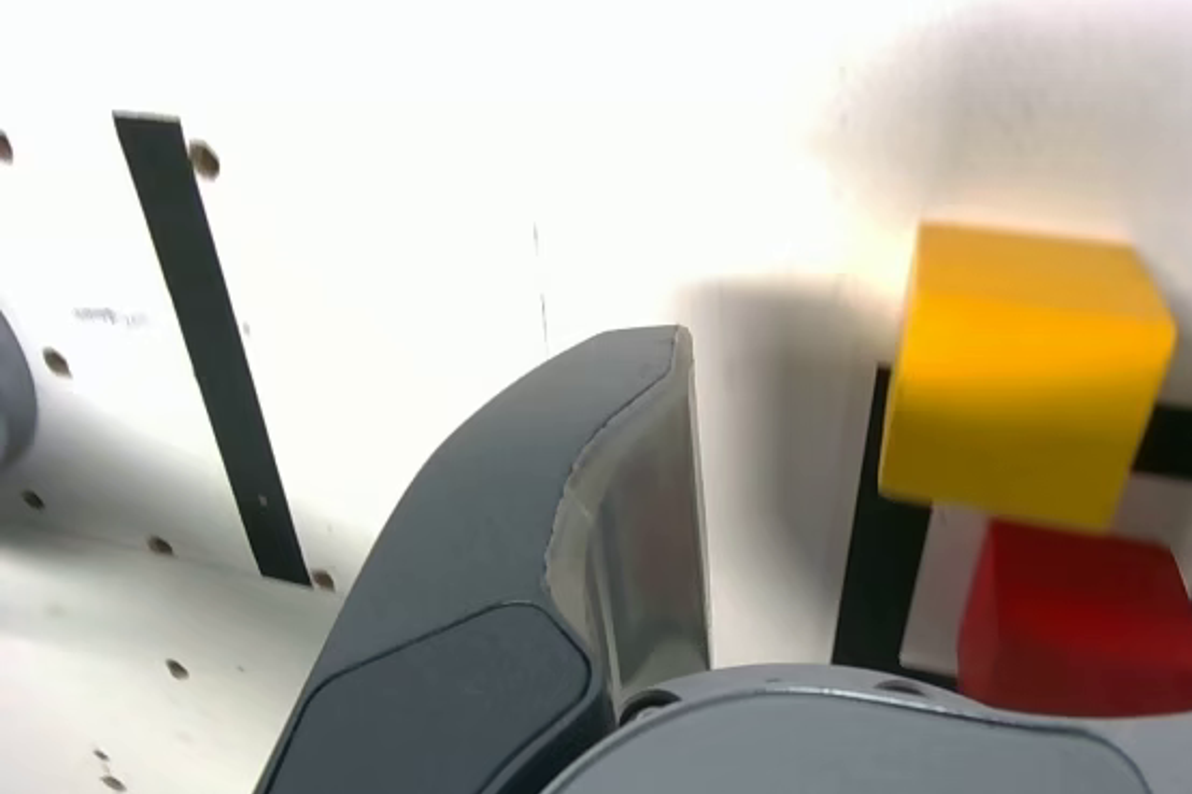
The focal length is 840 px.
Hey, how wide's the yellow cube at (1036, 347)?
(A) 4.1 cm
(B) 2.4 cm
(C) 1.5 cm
A
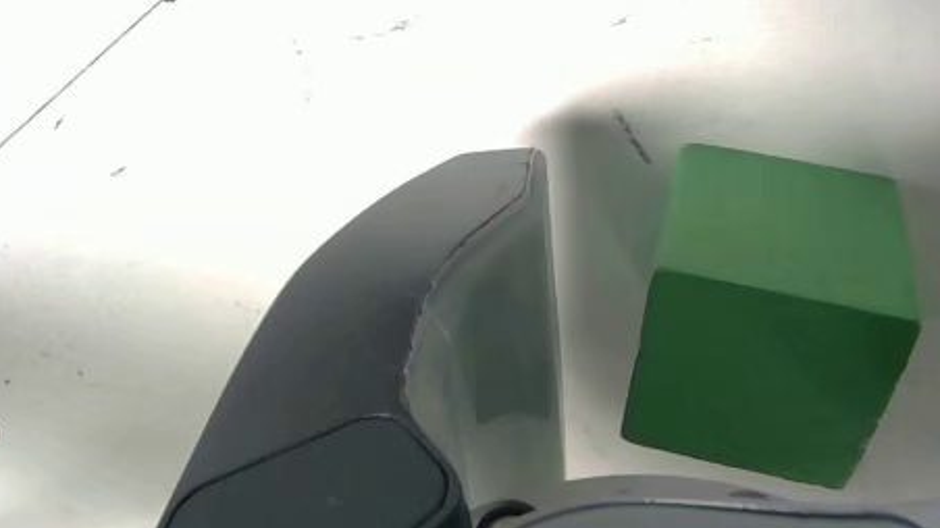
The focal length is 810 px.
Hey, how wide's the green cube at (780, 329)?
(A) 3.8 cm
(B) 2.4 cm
A
